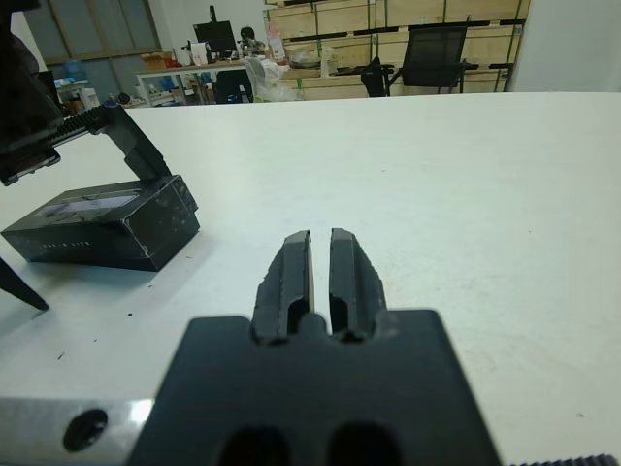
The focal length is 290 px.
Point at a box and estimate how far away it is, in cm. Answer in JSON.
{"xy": [102, 225], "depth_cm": 15.9}
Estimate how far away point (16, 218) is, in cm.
26.1
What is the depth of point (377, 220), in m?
0.200
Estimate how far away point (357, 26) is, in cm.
253.4
